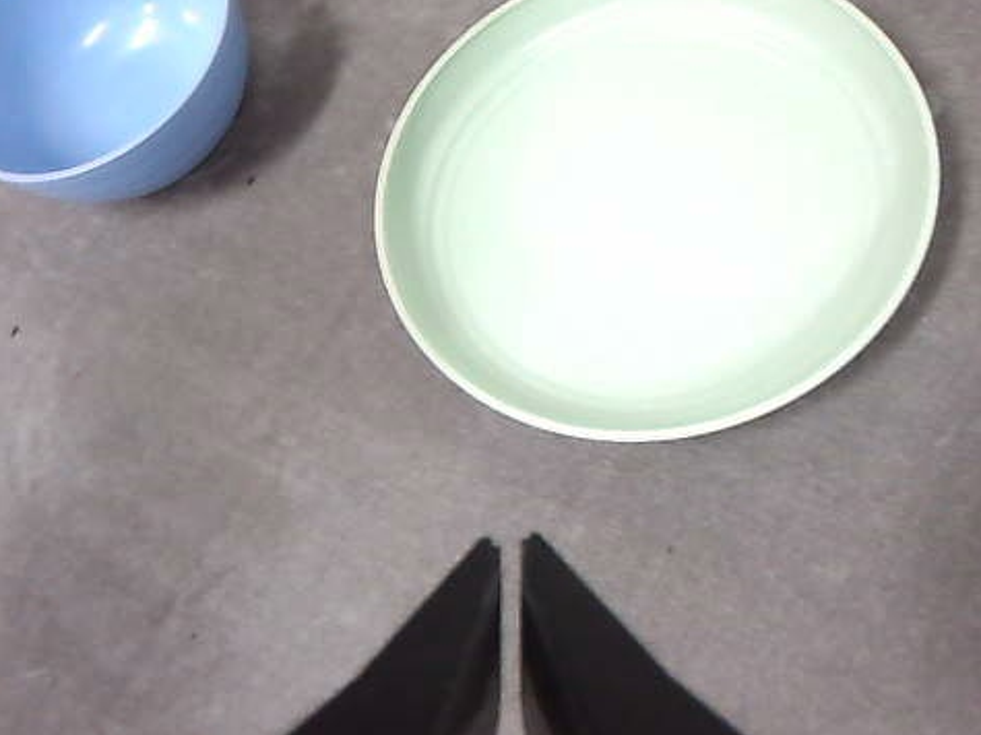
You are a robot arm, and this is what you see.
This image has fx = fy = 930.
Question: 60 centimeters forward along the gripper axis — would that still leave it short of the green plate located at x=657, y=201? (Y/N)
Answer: N

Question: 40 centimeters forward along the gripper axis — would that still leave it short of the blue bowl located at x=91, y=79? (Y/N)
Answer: N

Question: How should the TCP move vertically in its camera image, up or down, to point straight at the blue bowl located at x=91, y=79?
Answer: up

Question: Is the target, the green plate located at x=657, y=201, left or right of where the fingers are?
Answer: right

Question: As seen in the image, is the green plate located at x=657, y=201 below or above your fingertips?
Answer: above

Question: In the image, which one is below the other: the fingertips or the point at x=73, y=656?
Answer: the point at x=73, y=656

